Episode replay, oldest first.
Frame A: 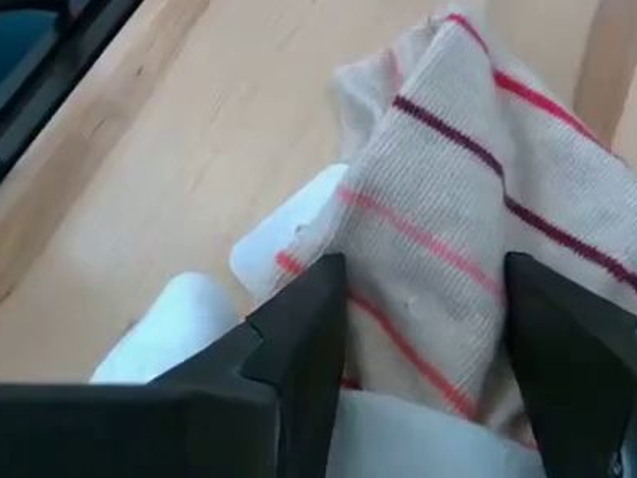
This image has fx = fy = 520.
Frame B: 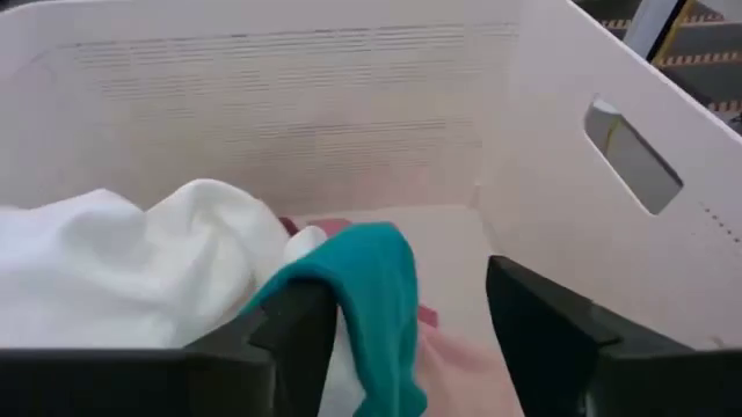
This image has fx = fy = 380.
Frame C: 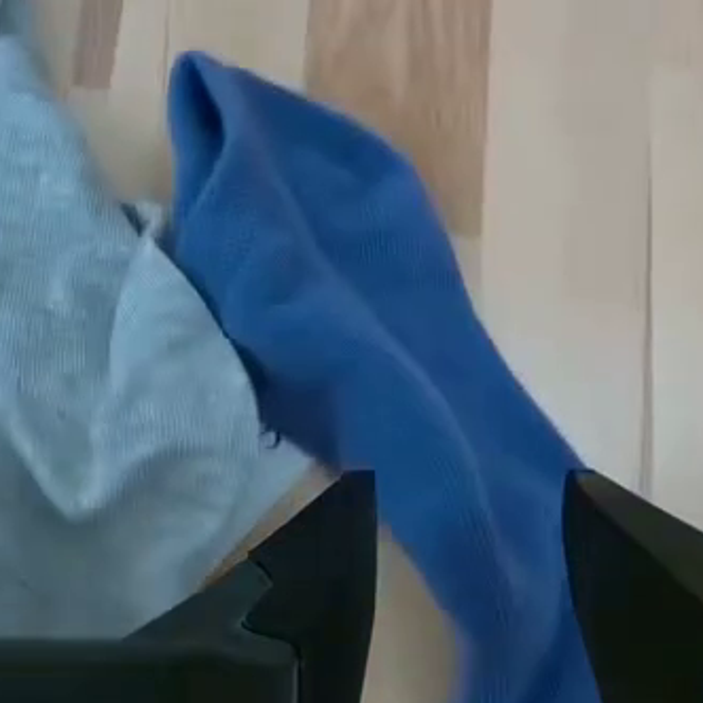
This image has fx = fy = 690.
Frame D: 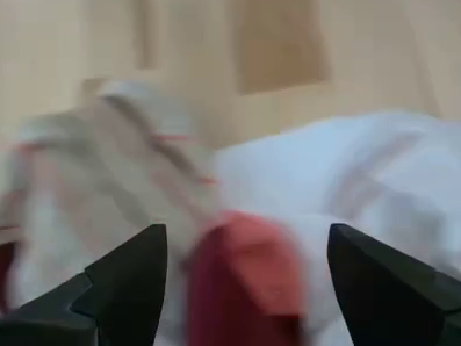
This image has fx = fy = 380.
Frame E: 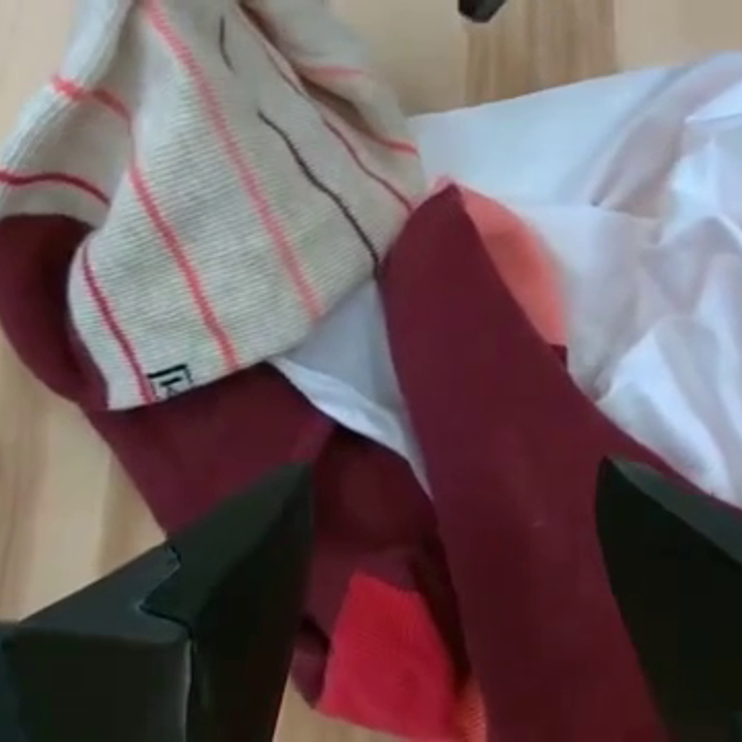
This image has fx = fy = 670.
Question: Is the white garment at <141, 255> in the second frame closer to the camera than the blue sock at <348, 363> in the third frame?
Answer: no

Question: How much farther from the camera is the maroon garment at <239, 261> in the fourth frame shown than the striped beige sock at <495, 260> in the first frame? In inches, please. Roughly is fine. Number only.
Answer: 2

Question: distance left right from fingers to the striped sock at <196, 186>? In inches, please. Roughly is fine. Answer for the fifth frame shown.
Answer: left by 2

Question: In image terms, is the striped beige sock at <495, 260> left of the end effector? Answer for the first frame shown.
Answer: no

